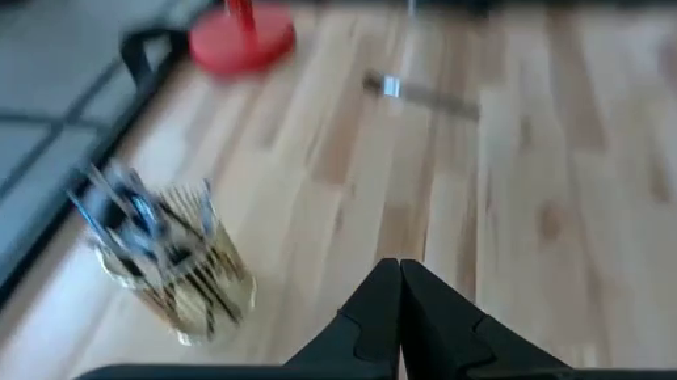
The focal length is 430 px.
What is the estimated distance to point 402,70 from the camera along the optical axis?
1.800 ft

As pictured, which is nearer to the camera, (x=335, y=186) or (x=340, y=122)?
(x=335, y=186)

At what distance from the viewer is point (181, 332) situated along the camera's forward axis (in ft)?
1.125

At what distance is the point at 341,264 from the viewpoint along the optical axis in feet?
1.228

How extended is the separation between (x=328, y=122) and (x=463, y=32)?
0.250 m

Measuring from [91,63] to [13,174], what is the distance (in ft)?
2.683

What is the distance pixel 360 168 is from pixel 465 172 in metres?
0.107

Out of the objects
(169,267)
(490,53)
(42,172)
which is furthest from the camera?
(42,172)

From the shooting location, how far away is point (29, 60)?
2.491m

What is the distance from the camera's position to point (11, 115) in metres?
2.149

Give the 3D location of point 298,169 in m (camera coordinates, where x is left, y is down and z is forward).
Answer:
(0.041, -0.021, 0.456)

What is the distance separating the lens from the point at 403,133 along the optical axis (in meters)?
0.471

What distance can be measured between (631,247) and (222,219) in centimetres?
37.4

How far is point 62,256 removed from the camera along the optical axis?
0.422 metres

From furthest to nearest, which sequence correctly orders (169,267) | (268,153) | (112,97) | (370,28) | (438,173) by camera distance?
(112,97) → (370,28) → (268,153) → (438,173) → (169,267)

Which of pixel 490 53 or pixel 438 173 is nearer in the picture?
pixel 438 173

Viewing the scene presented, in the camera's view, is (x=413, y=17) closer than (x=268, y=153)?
No

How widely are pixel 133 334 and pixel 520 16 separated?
24.22 inches

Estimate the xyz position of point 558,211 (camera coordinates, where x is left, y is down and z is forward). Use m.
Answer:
(-0.203, 0.020, 0.377)

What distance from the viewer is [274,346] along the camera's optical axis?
333 mm

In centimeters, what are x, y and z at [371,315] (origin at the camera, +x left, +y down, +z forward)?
(-0.6, 2.2, 7.2)

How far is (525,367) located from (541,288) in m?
0.315

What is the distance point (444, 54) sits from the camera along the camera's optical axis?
55.9 centimetres
